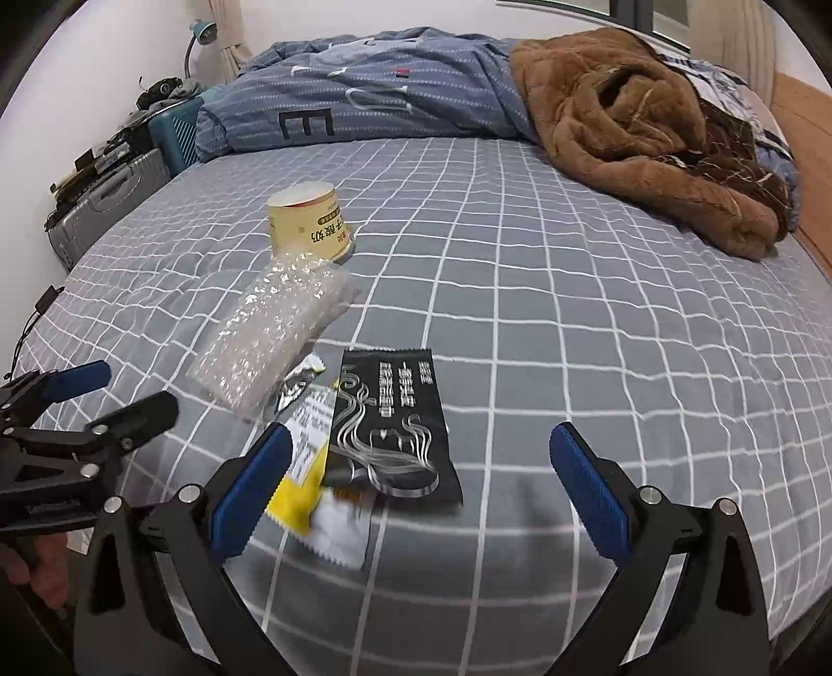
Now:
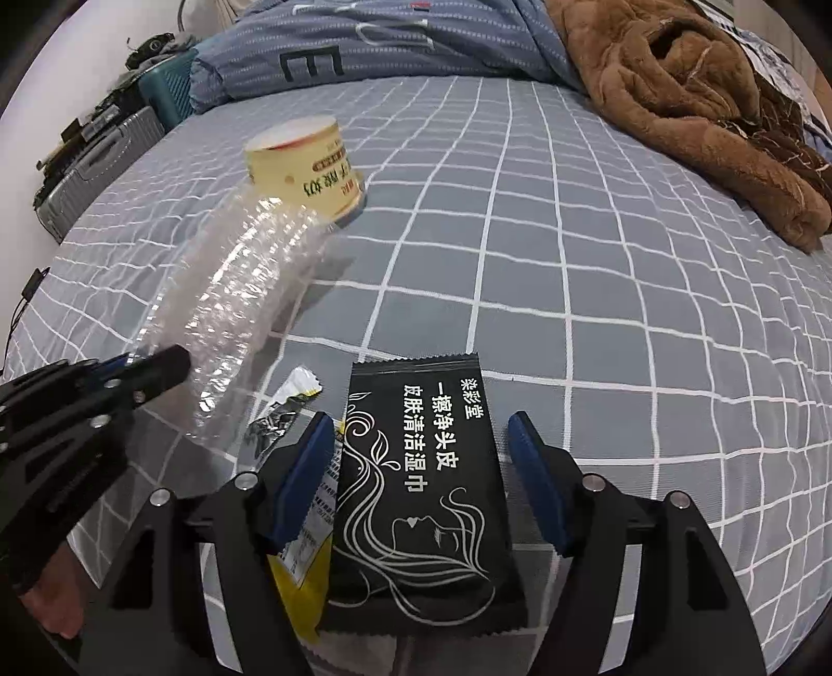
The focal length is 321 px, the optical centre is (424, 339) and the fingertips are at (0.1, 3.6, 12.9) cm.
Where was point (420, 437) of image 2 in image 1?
[389, 388]
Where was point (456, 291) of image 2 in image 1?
[416, 307]
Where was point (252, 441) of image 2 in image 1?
[274, 403]
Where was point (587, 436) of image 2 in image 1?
[510, 394]
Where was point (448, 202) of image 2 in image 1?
[415, 247]
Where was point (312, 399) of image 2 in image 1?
[318, 374]
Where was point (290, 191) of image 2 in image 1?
[302, 239]
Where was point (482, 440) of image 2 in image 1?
[431, 395]
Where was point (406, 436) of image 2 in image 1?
[380, 387]
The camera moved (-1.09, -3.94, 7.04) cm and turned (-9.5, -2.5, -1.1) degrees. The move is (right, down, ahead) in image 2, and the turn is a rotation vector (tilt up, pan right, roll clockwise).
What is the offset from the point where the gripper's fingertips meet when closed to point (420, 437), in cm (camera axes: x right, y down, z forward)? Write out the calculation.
In image 1: (389, 388)
Lens distortion: small
Corrected for the turn = (389, 388) rotated by (9.5, 2.5, 1.1) degrees = (403, 334)
Shift in y = 334 - 437 = -103 px
Pixels from centre = 334 - 339 = -5 px
Depth = (focal length · move down - pixels from centre · move ahead) / shift = (321 · (-3.94) - (-5) · 7.04) / (-103) = (-1264.74 - (-35.2)) / (-103) = -1229.54 / (-103) = 11.9 cm
Right of the camera = (x - centre x) · depth / focal length = (420 - 424) · 11.9 / 321 = -0.1 cm
Down from the camera = (y - centre y) · depth / focal length = (437 - 339) · 11.9 / 321 = 3.6 cm
From the fingertips = (right, down, depth) - fingertips = (-0.1, 3.6, 11.9) - (0.1, 3.6, 12.9) = (-0.2, 0.0, -1.0) cm
Would closing now pinch that exact spot? yes
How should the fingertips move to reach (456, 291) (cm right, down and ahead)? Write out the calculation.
In image 1: (416, 307)
Lens distortion: small
Corrected for the turn = (416, 307) rotated by (9.5, 2.5, 1.1) degrees = (431, 252)
Shift in y = 252 - 291 = -39 px
Pixels from centre = 252 - 339 = -87 px
Depth = (focal length · move down - pixels from centre · move ahead) / shift = (321 · (-3.94) - (-87) · 7.04) / (-39) = (-1264.74 - (-612.48)) / (-39) = -652.26 / (-39) = 16.7 cm
Right of the camera = (x - centre x) · depth / focal length = (456 - 424) · 16.7 / 321 = 1.7 cm
Down from the camera = (y - centre y) · depth / focal length = (291 - 339) · 16.7 / 321 = -2.5 cm
From the fingertips = (right, down, depth) - fingertips = (1.7, -2.5, 16.7) - (0.1, 3.6, 12.9) = (1.6, -6.1, 3.8) cm
Would closing now pinch that exact spot? no
